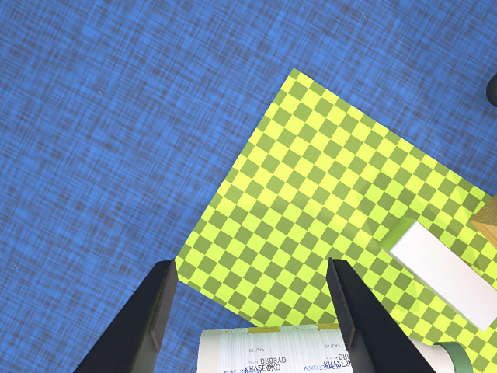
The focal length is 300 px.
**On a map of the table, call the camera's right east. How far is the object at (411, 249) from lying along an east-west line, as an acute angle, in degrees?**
40

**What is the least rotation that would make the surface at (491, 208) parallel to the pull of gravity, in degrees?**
0

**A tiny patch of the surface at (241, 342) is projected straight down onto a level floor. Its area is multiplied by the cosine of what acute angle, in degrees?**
74

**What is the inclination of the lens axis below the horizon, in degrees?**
86

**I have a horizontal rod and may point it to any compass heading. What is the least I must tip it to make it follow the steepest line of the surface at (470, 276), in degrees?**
0

